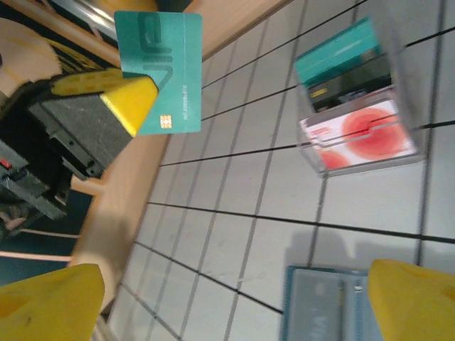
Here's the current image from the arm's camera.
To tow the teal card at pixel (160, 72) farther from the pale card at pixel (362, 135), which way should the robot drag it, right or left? Left.
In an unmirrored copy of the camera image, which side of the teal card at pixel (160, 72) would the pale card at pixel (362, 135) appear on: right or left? Right.
